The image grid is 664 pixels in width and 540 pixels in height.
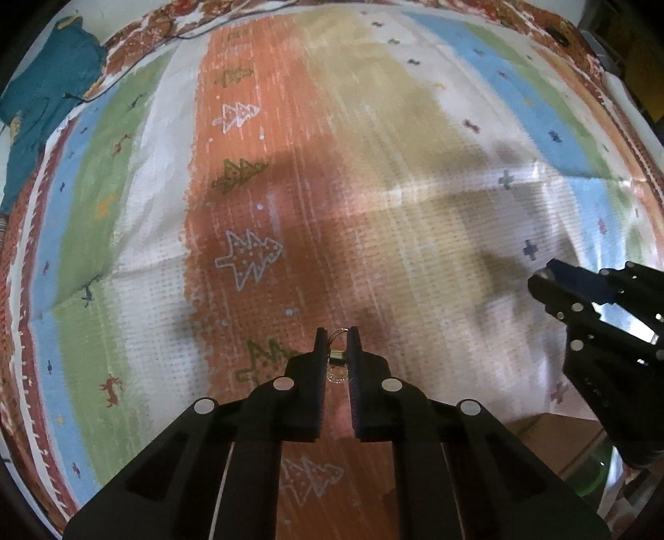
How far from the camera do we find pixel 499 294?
140 millimetres

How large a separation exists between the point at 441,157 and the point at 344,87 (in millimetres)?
106

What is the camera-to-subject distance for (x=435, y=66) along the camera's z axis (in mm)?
193

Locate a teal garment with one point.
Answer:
(46, 96)

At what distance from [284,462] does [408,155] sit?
0.21m

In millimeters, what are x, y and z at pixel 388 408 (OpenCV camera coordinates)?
(16, 42, 71)

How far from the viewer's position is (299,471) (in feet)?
0.36

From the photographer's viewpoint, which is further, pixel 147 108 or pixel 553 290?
pixel 147 108

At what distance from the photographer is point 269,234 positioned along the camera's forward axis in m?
0.15

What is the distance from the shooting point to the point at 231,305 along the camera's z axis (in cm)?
13.6

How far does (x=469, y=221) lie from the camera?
0.490ft

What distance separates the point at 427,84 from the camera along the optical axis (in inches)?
7.17

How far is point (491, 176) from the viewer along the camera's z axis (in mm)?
155

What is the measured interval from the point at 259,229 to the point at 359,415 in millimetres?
117

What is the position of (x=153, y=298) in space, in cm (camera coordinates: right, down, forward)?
(-11.7, 1.6, 13.2)

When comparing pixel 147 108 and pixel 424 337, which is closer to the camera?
pixel 424 337

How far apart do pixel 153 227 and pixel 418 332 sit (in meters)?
0.19

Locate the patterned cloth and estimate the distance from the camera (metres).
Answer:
(374, 125), 0.167 metres

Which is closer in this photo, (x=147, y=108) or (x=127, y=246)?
(x=127, y=246)
